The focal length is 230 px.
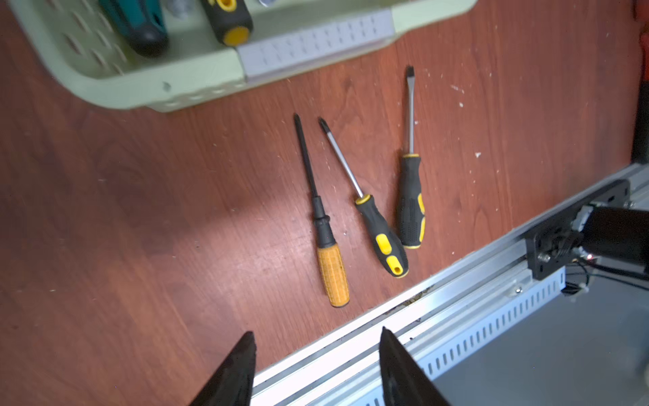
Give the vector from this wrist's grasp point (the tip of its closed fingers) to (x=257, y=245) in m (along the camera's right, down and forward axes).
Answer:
(-0.055, -0.018, 0.101)

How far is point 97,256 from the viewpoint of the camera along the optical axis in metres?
0.164

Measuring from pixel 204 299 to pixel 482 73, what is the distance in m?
0.335

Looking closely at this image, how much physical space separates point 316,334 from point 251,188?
0.494 feet

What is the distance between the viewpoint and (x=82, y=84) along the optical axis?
0.085 metres

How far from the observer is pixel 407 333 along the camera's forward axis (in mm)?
263

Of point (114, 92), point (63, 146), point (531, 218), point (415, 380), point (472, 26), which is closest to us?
point (415, 380)

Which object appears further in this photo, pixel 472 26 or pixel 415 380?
pixel 472 26

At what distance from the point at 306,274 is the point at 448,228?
16.5 cm

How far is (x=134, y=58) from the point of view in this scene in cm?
14.6

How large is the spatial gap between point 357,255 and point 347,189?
0.207 feet

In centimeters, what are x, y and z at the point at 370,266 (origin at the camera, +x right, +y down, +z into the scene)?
(5.1, 5.9, 23.4)

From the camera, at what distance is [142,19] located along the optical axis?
0.408 ft

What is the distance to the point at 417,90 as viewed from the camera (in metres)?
0.216

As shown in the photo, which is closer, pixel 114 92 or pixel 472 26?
pixel 114 92

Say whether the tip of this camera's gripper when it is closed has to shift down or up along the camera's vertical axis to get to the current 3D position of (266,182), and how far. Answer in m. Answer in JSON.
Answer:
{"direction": "up", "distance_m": 0.068}

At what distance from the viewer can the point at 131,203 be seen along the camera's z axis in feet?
0.542

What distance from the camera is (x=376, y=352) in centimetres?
25.3

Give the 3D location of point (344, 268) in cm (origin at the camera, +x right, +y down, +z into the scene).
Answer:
(2.1, 5.3, 20.6)

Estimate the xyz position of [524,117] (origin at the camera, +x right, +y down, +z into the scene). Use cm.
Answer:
(23.4, -9.4, 26.1)

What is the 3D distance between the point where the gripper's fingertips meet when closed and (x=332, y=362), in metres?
0.178

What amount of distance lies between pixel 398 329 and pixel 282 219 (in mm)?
181

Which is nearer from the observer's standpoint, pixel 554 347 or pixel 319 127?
pixel 319 127

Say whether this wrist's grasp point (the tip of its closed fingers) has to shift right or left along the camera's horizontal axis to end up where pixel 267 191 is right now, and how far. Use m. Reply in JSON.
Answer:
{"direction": "left", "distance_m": 0.045}

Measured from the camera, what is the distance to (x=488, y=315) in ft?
0.965

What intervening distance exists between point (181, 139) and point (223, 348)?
169 mm

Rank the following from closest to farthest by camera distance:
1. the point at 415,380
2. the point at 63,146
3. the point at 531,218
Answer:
the point at 415,380 < the point at 63,146 < the point at 531,218
